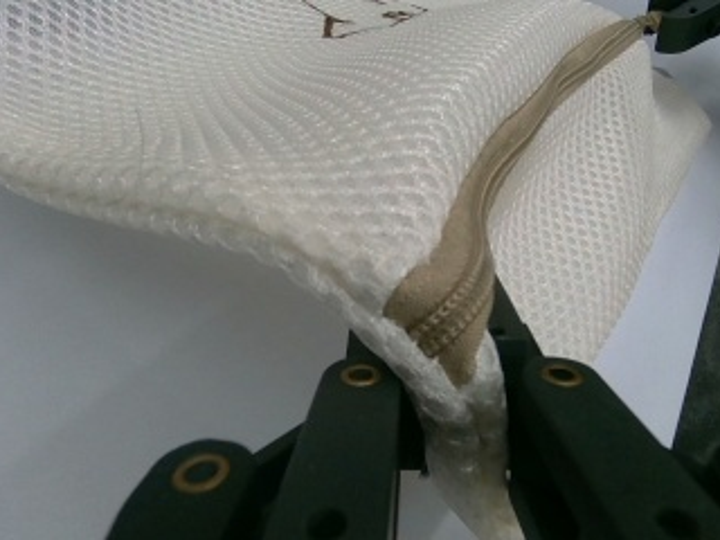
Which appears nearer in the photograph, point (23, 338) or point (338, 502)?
point (338, 502)

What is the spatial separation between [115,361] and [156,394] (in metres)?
0.01

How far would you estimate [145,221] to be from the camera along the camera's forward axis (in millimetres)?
84

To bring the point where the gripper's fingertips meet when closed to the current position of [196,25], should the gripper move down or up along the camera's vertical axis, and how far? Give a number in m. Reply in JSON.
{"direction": "up", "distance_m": 0.091}

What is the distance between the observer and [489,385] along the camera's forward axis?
2.87 inches

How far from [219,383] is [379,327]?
59mm

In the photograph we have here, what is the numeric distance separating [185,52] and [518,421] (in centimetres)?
14.5

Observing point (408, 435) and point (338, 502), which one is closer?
point (338, 502)

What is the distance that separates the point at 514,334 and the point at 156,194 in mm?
64

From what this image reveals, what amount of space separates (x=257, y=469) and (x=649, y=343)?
0.15m

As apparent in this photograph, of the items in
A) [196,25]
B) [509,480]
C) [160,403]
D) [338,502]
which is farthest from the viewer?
[196,25]

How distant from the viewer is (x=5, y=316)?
11.3 cm

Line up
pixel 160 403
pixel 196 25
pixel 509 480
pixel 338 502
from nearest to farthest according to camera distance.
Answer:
1. pixel 338 502
2. pixel 509 480
3. pixel 160 403
4. pixel 196 25

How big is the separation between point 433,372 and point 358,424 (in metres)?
0.02

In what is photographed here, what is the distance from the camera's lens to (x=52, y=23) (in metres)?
0.13

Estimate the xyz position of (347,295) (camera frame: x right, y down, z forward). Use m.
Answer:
(-0.002, 0.004, 0.075)

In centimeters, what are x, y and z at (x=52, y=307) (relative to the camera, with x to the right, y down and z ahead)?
(-7.2, 0.9, 11.8)

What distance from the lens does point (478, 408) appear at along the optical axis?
0.236 ft

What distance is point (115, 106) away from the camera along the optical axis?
0.12m

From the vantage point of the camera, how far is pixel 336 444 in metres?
0.06

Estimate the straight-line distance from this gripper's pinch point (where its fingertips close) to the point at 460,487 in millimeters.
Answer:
45

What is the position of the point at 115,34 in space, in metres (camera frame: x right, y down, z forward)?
(-0.069, -0.067, 0.141)

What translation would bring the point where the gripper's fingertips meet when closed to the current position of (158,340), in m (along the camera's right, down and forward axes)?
(-0.063, 0.009, 0.006)

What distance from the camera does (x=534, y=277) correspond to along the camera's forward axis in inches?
5.14

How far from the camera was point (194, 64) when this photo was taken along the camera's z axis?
5.96 inches

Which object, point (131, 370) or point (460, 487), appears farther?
point (131, 370)

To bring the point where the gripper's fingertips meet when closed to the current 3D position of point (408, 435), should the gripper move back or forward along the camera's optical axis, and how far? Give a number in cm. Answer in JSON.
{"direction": "back", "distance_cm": 4.0}
